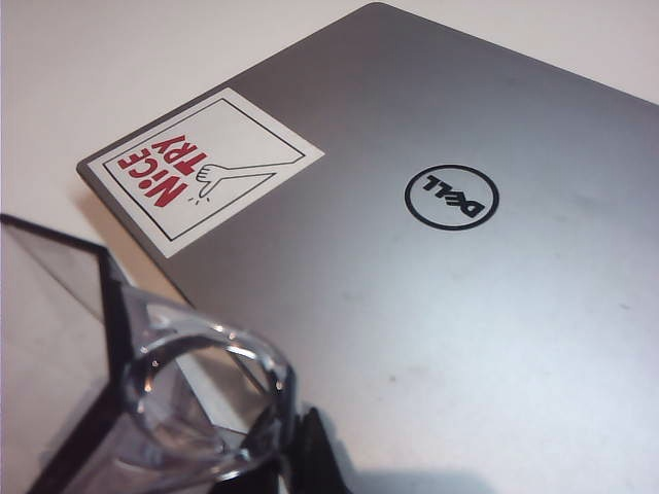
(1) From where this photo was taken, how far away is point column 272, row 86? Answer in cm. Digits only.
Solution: 27.5
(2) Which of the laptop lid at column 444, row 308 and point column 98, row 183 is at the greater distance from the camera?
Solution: point column 98, row 183
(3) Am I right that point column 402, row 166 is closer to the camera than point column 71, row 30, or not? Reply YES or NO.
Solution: YES
